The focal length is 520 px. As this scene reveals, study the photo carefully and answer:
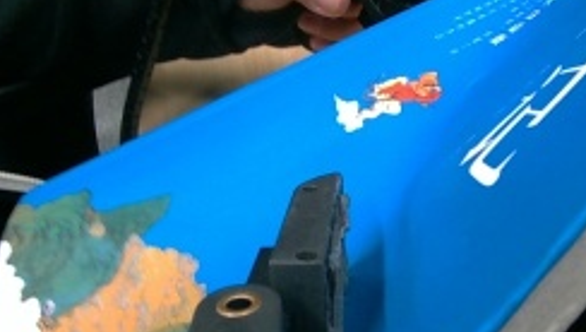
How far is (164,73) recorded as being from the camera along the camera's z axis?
0.434 metres

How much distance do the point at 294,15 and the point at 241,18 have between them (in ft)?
0.102

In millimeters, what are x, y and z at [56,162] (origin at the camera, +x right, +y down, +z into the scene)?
(-190, -3, 458)

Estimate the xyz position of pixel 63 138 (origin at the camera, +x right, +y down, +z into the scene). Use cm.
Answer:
(-18.3, -2.2, 45.4)

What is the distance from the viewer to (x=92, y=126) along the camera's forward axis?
0.490m

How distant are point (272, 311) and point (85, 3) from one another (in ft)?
1.043

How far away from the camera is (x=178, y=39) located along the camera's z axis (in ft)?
1.123

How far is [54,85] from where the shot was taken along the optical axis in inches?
15.51

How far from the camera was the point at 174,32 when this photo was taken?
0.339 m

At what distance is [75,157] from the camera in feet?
1.545

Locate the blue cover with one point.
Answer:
(409, 234)

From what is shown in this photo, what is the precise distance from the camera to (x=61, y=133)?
451 millimetres

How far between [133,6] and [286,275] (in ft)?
0.982

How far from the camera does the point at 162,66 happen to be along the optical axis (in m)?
0.442
